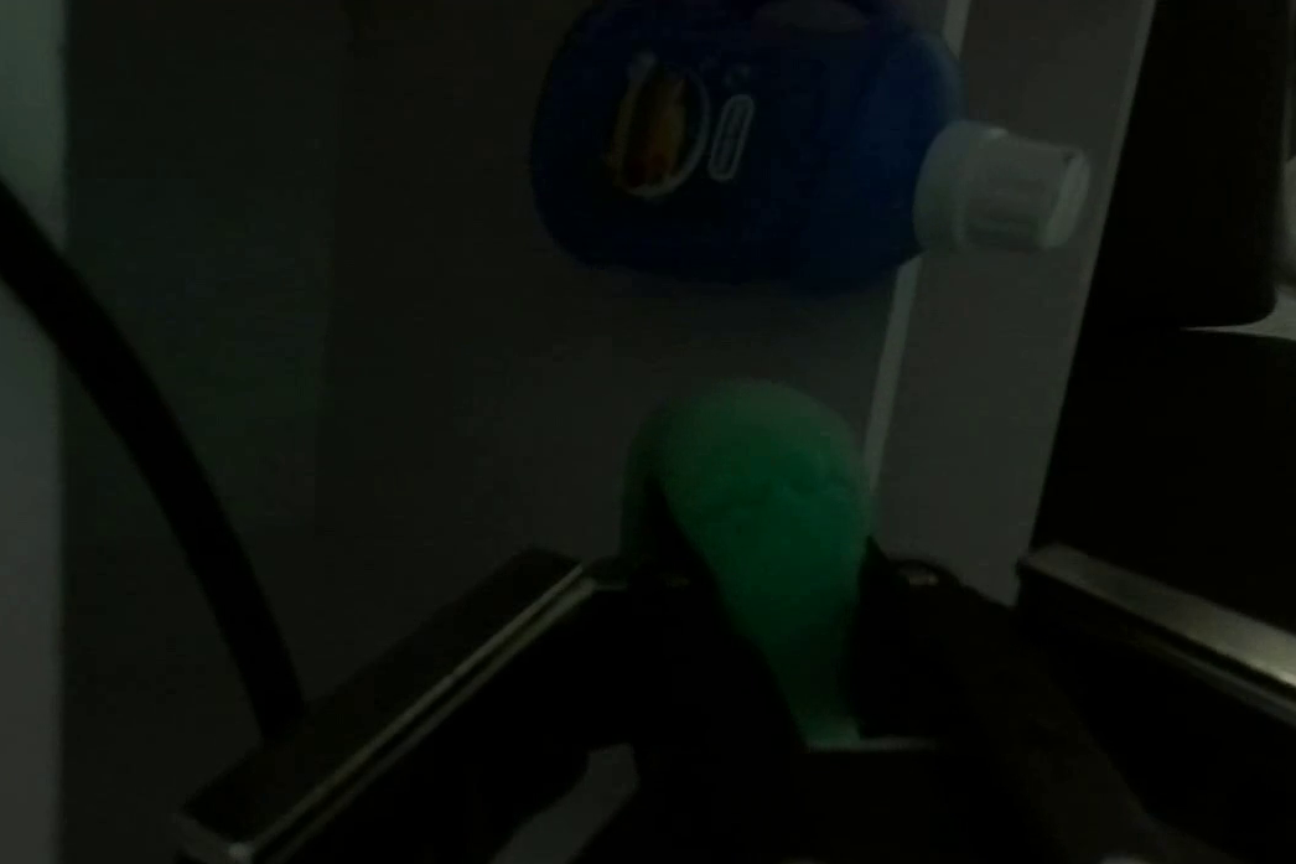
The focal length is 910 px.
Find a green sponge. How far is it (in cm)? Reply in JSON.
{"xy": [765, 476], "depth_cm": 14.0}
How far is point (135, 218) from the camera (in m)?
0.321
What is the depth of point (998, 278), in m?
0.291
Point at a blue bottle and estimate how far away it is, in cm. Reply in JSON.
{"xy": [750, 156], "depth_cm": 20.0}
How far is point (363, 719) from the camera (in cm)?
10.3
